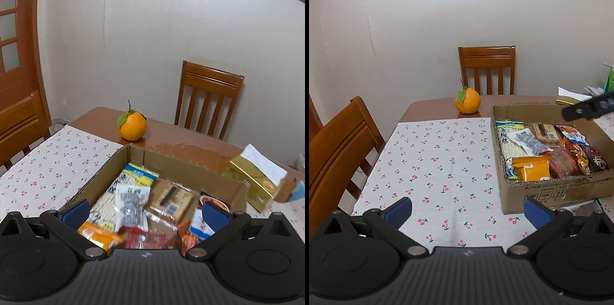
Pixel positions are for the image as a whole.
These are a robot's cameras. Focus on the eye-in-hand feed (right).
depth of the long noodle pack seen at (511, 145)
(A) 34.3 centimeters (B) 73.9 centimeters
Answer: A
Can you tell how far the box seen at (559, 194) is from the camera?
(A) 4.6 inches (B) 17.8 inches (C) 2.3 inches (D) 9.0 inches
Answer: D
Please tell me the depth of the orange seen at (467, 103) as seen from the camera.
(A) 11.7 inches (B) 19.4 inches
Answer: B
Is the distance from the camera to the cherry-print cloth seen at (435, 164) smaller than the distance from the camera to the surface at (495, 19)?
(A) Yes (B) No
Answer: A
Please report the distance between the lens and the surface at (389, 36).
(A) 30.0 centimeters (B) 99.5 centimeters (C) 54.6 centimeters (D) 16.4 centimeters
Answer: B
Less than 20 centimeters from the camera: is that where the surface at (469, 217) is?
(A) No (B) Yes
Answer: A
